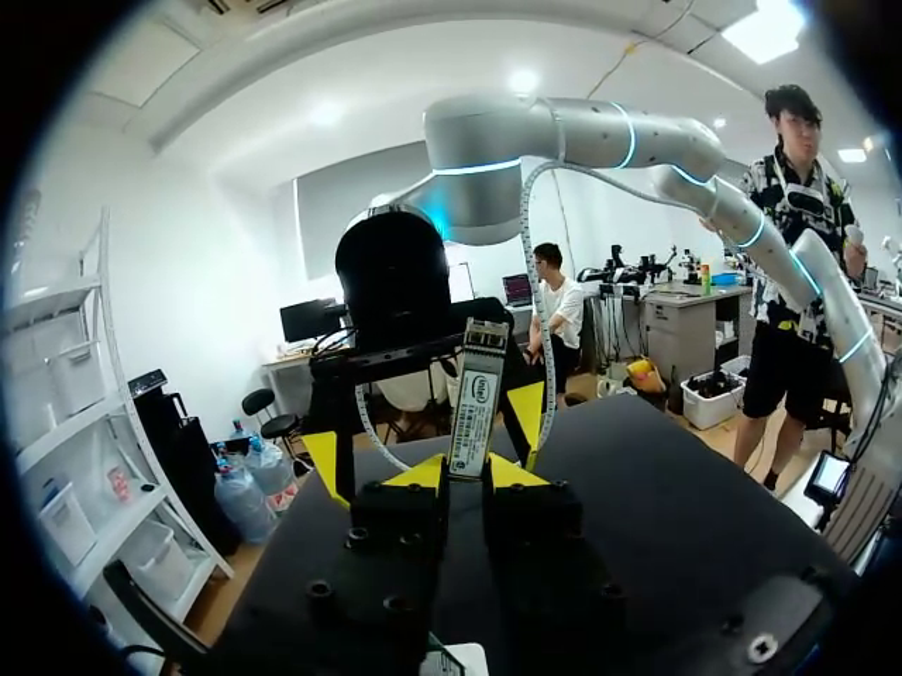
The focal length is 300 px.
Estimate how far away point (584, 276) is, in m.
2.207
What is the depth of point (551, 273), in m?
1.841
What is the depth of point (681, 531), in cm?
21.5
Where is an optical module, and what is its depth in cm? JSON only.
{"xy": [475, 399], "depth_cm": 10.0}
